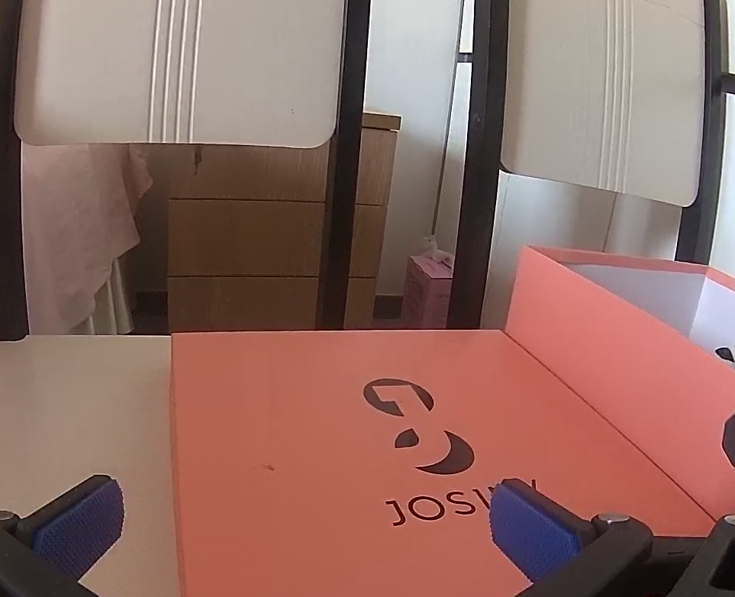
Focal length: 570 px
### Give the depth of the spot at (322, 43) relative to the camera.
Maybe 46.1 cm.

### What's the depth to the spot at (643, 166)?
It's 56.5 cm away.

### I want the depth gap: how far behind the spot at (96, 50) is the spot at (272, 268)?
I'd say 58.6 cm.

### Okay, the spot at (471, 224) versus the spot at (394, 56): which one's closer to the camera?
The spot at (471, 224) is nearer the lens.

### What's the camera's distance to the spot at (26, 181)?
Around 50.0 cm.

### Estimate the distance that separates the spot at (643, 166) and the spot at (272, 268).
Around 64.9 cm, point to point.

### what's the real distance the spot at (394, 56) to the spot at (96, 50)
101.8 cm

### The spot at (26, 181) is how far from the spot at (322, 43)?
Estimated: 32.5 cm.

